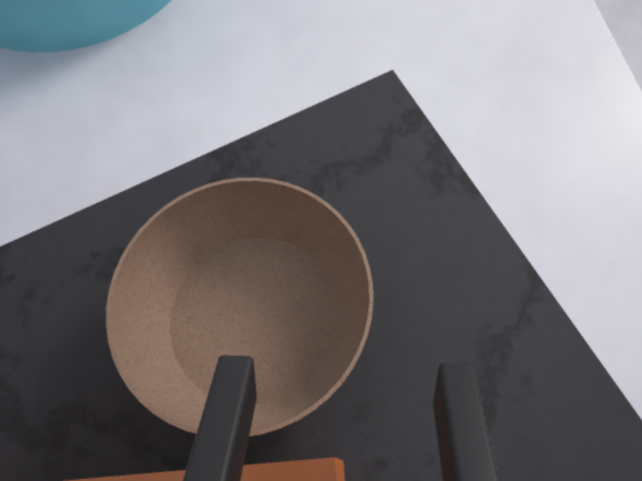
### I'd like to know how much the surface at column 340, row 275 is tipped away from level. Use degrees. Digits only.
58

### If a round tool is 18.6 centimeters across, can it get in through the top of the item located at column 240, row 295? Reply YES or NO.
NO.

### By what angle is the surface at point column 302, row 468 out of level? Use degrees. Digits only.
0

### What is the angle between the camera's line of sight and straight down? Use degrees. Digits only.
22

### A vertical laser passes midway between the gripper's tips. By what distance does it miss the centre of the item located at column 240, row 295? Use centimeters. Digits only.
5.8

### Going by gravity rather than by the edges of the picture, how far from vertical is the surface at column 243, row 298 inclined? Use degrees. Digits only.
90

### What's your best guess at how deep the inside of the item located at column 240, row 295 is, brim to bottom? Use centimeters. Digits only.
3.3

